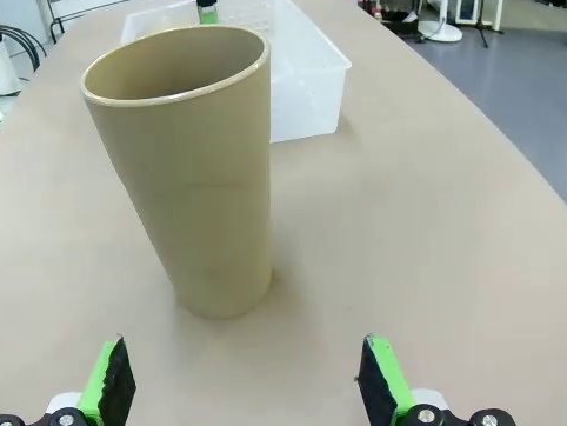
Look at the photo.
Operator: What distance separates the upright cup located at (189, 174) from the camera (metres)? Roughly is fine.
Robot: 0.18
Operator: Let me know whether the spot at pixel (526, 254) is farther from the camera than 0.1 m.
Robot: yes
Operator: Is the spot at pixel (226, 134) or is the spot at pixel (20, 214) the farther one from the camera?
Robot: spot at pixel (20, 214)
